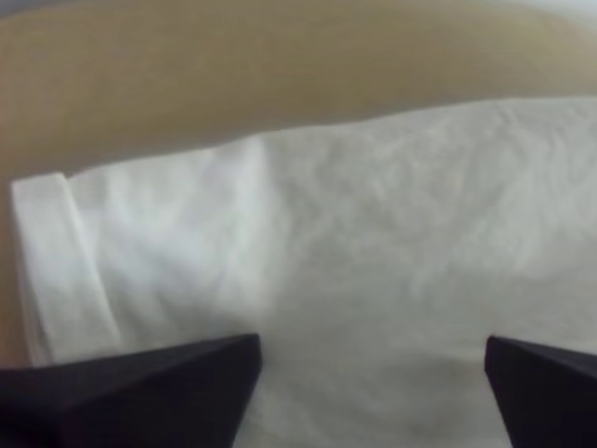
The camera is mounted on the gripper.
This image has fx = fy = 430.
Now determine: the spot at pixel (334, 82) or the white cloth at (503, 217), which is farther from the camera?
the spot at pixel (334, 82)
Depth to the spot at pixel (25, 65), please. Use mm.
roughly 150 millimetres
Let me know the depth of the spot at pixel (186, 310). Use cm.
roughly 11.5 centimetres
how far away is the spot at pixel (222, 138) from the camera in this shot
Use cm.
roughly 15.0 centimetres
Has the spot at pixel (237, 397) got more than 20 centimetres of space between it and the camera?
no
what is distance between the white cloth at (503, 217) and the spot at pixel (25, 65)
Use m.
roughly 0.199 metres
